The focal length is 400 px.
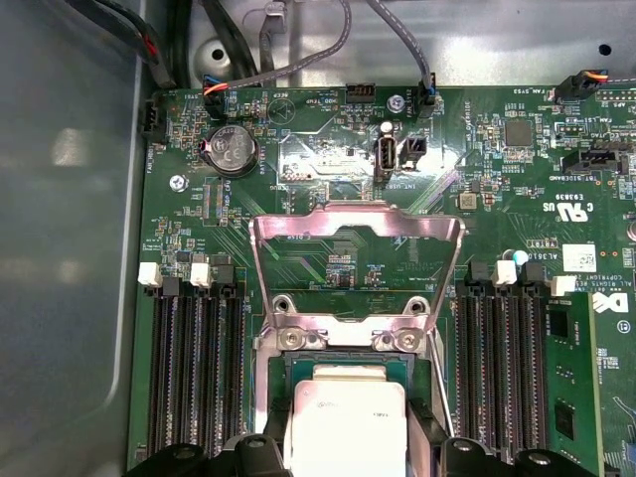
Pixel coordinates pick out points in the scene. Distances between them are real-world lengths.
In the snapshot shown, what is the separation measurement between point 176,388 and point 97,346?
0.114 ft

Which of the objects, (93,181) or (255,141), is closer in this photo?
(93,181)

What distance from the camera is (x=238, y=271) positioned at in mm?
166

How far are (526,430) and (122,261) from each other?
6.85 inches

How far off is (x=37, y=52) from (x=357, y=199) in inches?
4.68

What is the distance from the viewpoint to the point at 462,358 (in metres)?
0.156

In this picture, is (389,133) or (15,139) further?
(389,133)

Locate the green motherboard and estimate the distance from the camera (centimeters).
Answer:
(299, 139), 17.1 centimeters

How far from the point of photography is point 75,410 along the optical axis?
0.134 metres

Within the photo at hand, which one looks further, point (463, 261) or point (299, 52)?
point (299, 52)

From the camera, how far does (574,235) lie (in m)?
0.162

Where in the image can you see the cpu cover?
(289, 224)

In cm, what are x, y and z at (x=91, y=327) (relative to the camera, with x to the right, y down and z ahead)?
(-8.2, 3.1, 14.3)

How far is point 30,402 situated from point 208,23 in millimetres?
180

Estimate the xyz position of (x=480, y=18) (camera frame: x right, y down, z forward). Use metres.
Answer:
(0.079, -0.109, 0.188)

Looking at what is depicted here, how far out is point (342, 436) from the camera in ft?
0.476

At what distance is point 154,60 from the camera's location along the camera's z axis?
16.2 cm

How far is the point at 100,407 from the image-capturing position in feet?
0.485

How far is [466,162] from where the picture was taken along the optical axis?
0.548 feet
